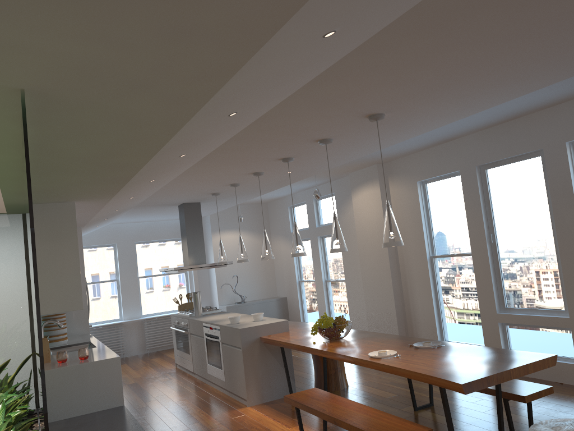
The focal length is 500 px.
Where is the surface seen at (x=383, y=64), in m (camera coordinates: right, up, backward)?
(0.53, 0.82, -2.70)

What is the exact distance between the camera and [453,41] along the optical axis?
2.49 meters

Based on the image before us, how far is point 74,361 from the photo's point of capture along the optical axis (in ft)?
15.1

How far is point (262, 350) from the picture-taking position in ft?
18.0

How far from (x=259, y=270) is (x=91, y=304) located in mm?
3303

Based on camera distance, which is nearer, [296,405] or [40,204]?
[296,405]

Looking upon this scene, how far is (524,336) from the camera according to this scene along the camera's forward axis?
536 cm

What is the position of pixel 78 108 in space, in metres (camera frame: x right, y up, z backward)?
(-0.87, 0.45, -2.08)

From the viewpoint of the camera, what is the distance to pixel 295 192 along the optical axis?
922 cm

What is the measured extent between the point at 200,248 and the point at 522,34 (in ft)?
19.2

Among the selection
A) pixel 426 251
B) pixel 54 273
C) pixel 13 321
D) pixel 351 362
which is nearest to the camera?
pixel 351 362

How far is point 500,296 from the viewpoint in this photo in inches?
220

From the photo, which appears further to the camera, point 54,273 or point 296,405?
point 54,273

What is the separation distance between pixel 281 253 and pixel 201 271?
167 centimetres

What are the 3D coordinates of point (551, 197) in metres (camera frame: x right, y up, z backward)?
(2.61, 0.18, -4.92)

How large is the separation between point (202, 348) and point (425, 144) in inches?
153

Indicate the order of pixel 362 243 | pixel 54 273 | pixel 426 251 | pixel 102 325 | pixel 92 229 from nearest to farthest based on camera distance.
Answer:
1. pixel 54 273
2. pixel 426 251
3. pixel 362 243
4. pixel 92 229
5. pixel 102 325

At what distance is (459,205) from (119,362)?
166 inches

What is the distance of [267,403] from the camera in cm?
538

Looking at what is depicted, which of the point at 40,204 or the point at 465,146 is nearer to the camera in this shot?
the point at 40,204

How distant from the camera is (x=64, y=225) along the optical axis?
450 cm

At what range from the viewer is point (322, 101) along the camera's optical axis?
127 inches

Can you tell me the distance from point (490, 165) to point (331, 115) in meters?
2.81
